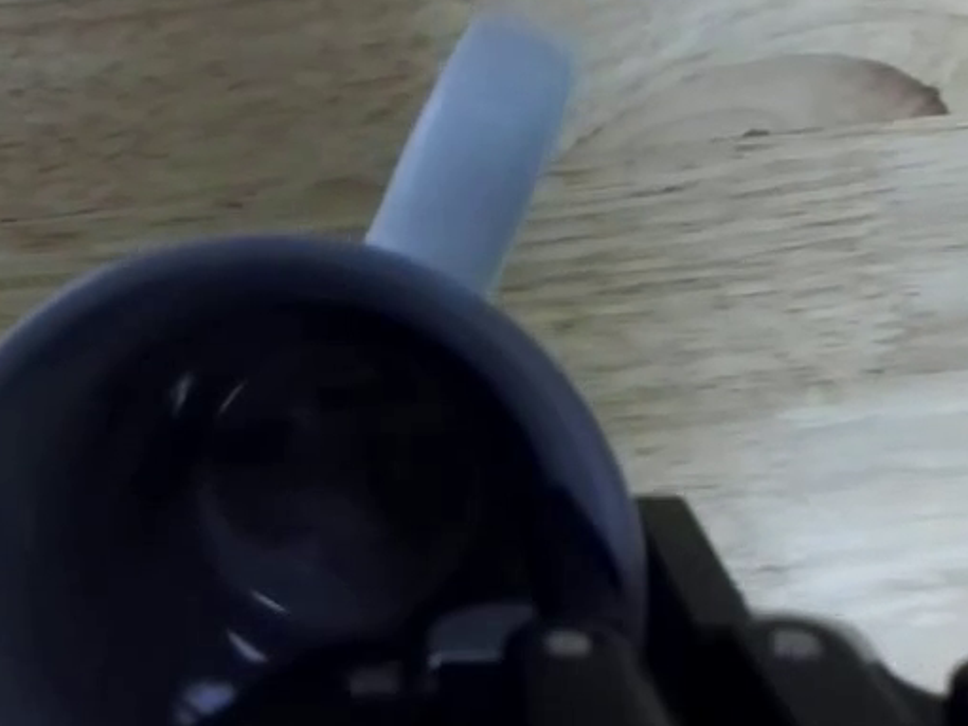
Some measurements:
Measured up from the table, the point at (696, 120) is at 0.0 centimeters.
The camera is 28.7 centimeters above the table.
